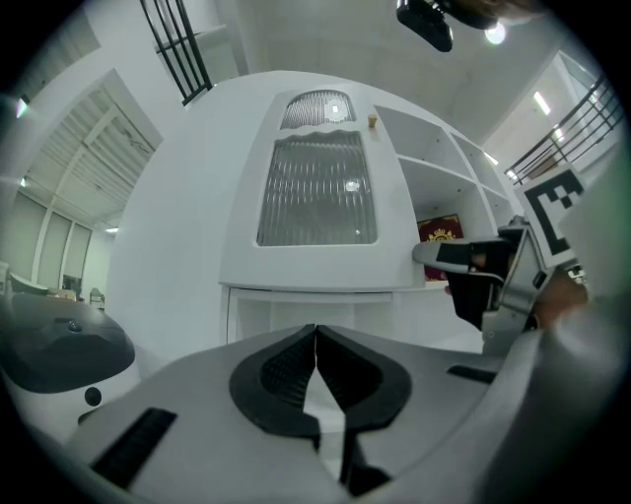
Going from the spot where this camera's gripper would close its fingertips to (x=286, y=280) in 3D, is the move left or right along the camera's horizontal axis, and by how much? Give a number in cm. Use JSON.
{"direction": "left", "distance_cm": 4.8}

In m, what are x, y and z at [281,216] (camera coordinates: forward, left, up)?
(0.241, 0.056, 0.059)

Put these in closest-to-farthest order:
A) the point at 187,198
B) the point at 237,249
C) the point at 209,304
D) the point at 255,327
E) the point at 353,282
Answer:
the point at 353,282 < the point at 237,249 < the point at 255,327 < the point at 209,304 < the point at 187,198

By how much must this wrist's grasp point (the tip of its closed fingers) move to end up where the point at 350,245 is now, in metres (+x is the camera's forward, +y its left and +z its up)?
(0.094, -0.042, 0.061)

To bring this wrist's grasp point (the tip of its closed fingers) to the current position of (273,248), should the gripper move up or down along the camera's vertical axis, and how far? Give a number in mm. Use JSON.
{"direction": "up", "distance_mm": 57}

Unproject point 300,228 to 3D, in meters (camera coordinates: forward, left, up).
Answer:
(0.233, 0.023, 0.035)

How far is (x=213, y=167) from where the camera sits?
0.614 metres

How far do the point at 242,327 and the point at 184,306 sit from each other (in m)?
0.436

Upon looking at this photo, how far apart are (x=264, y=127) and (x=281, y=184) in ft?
0.700

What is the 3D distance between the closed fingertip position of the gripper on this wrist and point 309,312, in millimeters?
369

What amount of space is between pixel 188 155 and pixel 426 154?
1.332 metres

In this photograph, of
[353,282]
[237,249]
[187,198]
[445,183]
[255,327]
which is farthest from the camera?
[187,198]

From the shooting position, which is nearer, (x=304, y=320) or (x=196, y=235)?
(x=304, y=320)

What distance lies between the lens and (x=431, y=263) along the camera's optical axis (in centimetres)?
14.0

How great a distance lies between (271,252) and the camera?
217 millimetres

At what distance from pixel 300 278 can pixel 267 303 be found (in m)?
0.274

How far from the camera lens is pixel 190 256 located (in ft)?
1.616

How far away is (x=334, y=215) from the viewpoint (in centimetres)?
23.1

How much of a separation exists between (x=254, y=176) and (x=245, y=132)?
0.760 m

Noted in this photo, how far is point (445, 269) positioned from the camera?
122 millimetres

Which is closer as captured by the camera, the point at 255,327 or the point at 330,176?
the point at 330,176

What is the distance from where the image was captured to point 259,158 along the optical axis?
271mm

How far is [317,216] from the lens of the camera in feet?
0.761

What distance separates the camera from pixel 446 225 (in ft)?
1.339

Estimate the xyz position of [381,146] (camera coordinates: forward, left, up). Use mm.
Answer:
(232, -124, 198)

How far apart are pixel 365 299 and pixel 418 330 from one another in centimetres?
43.5

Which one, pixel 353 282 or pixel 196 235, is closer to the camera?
pixel 353 282
